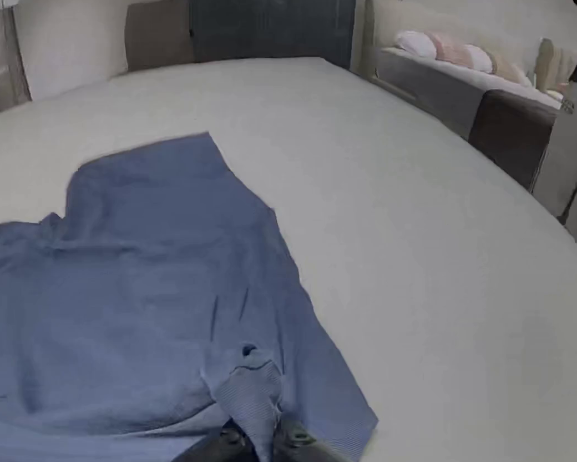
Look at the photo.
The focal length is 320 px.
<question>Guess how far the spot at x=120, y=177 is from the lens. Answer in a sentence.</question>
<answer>It's roughly 30.3 cm from the lens.</answer>
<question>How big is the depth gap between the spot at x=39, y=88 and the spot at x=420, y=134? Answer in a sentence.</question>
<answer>The spot at x=39, y=88 sits 146.2 cm further back.</answer>
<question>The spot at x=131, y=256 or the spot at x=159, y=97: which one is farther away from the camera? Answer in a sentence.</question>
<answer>I think the spot at x=159, y=97.</answer>
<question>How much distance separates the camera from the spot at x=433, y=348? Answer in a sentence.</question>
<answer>It's roughly 17.3 cm from the lens.</answer>
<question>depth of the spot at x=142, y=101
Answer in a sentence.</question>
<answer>That's 59.4 cm.</answer>
